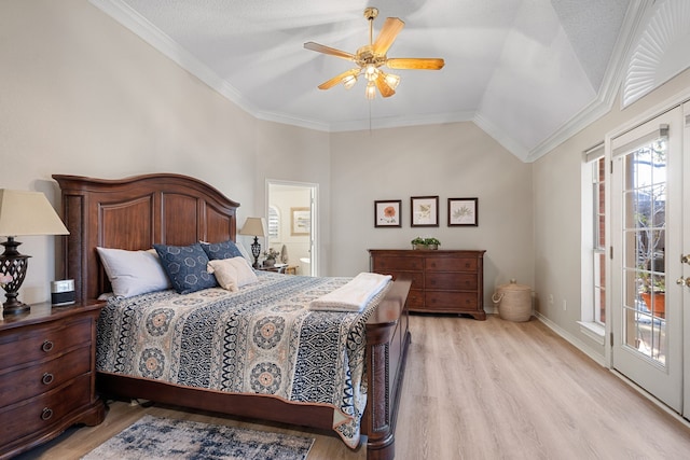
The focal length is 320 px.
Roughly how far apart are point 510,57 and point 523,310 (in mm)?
3111

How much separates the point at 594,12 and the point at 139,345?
152 inches

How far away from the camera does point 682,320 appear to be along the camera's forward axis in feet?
6.61

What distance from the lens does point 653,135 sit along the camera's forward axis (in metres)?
2.23

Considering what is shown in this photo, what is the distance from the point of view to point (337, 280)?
3.08 metres

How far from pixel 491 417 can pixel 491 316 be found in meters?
2.81

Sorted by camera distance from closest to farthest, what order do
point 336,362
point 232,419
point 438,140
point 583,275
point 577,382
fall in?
point 336,362, point 232,419, point 577,382, point 583,275, point 438,140

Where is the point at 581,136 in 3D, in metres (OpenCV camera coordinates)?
(2.45, -0.97, 3.31)

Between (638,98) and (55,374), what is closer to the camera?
(55,374)

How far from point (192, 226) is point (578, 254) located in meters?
4.04

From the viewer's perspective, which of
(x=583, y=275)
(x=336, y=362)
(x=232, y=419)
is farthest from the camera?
(x=583, y=275)

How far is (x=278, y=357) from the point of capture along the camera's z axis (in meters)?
1.73

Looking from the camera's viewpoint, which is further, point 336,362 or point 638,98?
point 638,98

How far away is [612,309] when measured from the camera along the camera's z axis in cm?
276

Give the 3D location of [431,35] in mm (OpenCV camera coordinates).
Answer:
(802, -1803, 2959)

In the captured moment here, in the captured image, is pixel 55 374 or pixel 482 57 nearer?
pixel 55 374

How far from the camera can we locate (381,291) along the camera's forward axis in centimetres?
258

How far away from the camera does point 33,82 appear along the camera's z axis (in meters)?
2.09

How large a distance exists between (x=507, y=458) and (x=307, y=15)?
339 centimetres

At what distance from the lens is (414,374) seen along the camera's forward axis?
271 cm

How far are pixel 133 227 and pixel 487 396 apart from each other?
10.0ft

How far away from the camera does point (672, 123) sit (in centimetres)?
208

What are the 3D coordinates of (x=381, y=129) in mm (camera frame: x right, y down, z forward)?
(591, -1641, 5242)
